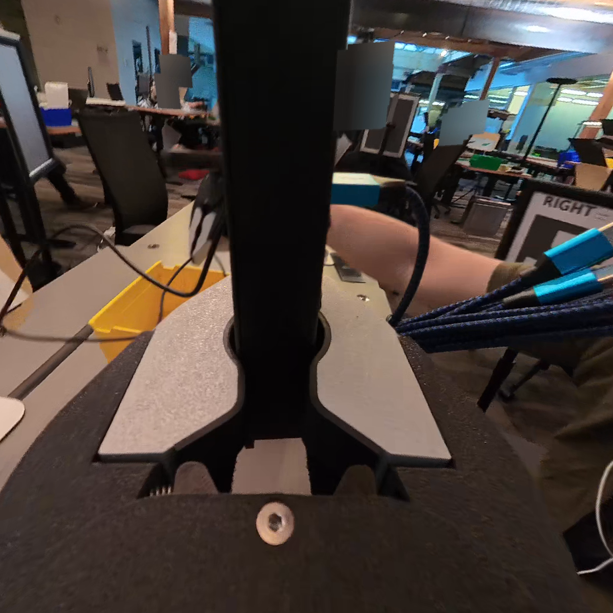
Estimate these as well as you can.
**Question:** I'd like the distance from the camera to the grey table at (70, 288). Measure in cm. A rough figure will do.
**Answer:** about 64 centimeters

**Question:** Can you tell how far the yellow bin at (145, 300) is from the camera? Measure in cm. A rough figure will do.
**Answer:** about 55 centimeters

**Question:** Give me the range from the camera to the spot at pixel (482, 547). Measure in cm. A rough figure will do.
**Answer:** about 5 centimeters

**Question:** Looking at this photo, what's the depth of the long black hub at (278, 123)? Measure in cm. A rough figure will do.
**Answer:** about 5 centimeters

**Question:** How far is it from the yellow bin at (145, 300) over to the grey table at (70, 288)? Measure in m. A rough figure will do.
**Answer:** about 0.24 meters

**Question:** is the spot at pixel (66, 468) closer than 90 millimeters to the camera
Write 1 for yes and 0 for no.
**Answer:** 1

